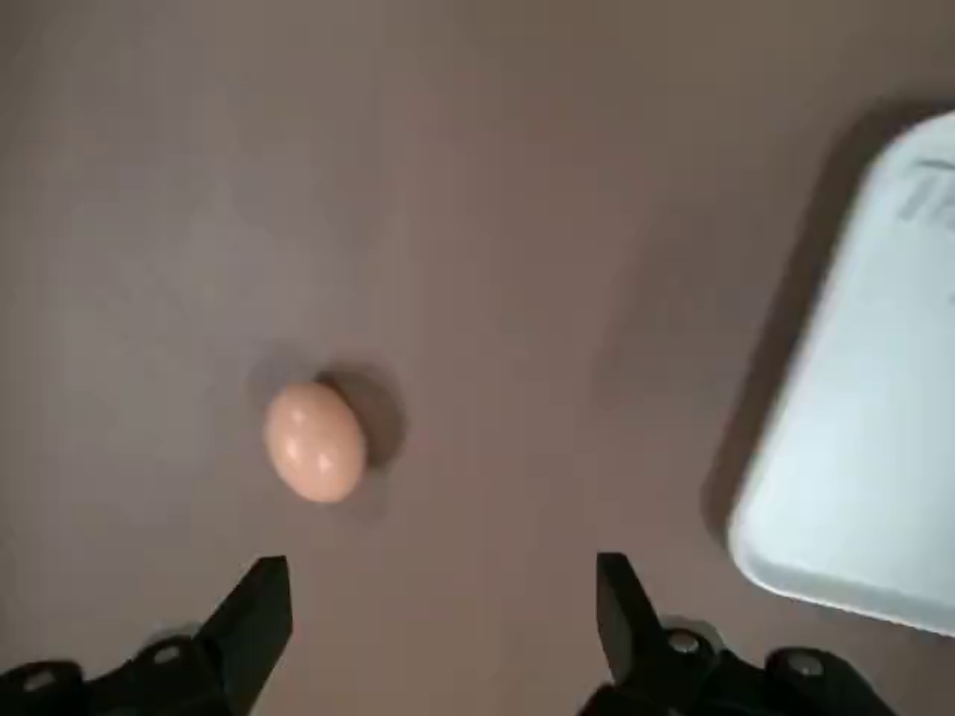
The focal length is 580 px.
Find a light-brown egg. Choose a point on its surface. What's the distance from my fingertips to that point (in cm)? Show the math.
Where the fingertips would meet: pixel (447, 563), depth ≈ 15.6 cm
Light-brown egg: pixel (314, 431), depth ≈ 25.8 cm
Forward = object depth - fingertip depth = 25.8 - 15.6 = 10.2 cm
Right of the fingertips ≈ -6.5 cm
Down from the fingertips ≈ -2.3 cm
Total distance = sqrt(forward^2 + right^2 + down^2) = sqrt(10.2^2 + (-6.5)^2 + (-2.3)^2) = 12.3 cm
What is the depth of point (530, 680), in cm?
32.0
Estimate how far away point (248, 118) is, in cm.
25.9
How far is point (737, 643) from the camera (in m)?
0.301
